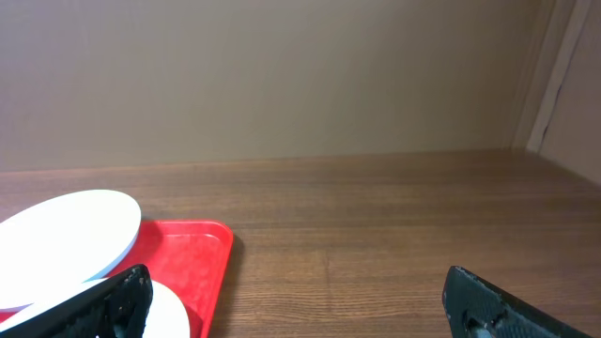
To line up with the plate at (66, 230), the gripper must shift left.
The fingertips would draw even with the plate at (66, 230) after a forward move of 248mm.
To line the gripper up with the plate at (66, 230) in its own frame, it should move 302mm left and 165mm down.
